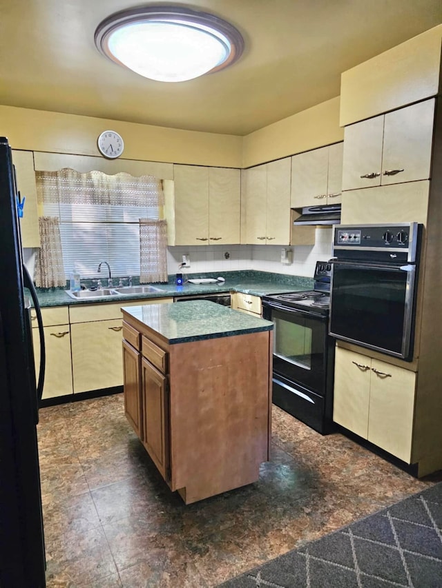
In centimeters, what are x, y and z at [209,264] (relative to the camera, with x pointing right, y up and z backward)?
(-13, 34, -452)

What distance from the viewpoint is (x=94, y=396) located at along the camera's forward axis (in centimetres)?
349

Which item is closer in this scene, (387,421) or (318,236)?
(387,421)

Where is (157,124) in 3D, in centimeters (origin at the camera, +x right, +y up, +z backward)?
(-60, 161, -370)

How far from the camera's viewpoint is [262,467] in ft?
8.02

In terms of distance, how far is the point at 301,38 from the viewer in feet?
6.84

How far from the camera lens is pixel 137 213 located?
4.04 meters

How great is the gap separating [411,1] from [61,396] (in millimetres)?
3501

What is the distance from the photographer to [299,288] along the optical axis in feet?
12.5

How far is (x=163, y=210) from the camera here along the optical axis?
414 cm

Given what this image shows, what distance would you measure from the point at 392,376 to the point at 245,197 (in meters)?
2.61

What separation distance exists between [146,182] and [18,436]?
312cm

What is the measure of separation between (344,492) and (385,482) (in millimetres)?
275

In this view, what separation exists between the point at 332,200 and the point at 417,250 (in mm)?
1118

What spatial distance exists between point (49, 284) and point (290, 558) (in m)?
2.96

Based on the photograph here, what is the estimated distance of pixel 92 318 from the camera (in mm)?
3348

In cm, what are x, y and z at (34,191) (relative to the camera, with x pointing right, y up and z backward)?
(-160, 88, -334)

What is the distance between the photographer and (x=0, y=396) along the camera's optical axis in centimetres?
129

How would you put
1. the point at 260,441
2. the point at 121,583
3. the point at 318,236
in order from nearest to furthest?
1. the point at 121,583
2. the point at 260,441
3. the point at 318,236

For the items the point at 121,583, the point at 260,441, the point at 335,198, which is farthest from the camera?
the point at 335,198

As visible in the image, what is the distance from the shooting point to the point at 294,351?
10.3ft

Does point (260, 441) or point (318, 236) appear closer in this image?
point (260, 441)

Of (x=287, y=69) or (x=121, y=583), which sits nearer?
(x=121, y=583)
